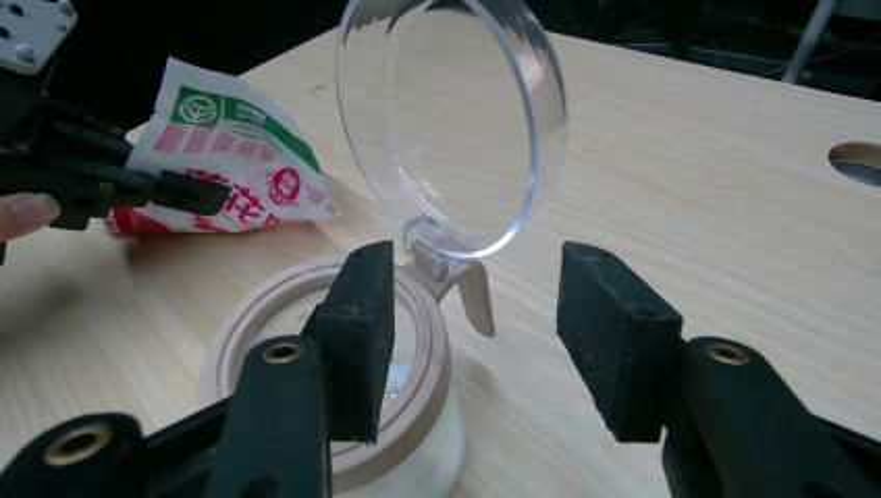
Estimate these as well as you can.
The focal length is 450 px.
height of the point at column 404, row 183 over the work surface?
4.5 inches
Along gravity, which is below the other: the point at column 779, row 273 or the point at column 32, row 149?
The point at column 779, row 273
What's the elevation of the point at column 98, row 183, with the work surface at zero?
3.6 inches
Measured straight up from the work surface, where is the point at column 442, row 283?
3.5 inches
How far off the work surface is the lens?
8.5 inches
